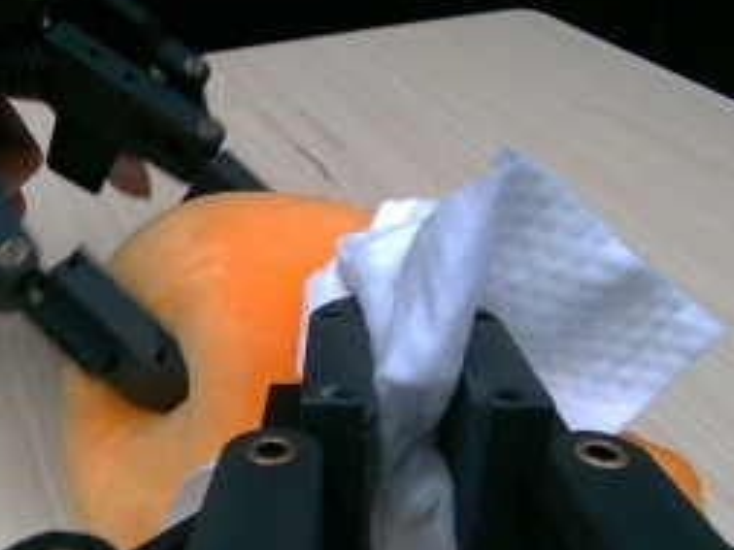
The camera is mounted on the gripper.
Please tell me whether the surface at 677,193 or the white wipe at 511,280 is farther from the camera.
My answer is the surface at 677,193.
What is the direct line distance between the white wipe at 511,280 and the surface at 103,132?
It comes to 12.8 cm.
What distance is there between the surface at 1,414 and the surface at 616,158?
It's about 37.0 cm.
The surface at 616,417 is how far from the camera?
The depth is 11.2 cm.
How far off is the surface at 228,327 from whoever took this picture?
11.8 cm, roughly.
